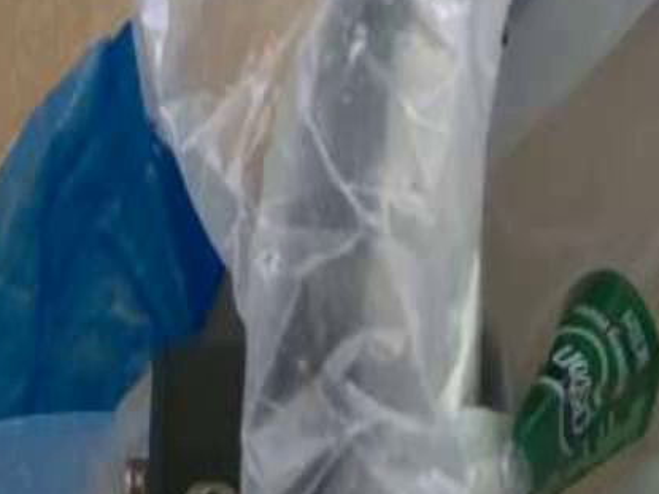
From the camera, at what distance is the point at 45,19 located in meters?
0.50

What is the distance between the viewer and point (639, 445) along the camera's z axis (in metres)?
0.26

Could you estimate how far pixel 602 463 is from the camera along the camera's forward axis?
0.25 m

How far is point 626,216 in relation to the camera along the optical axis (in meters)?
0.24

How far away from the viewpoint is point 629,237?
24.2cm

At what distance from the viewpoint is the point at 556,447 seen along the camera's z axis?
0.24 metres

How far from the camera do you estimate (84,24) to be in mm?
506

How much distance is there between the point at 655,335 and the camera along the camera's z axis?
0.25m
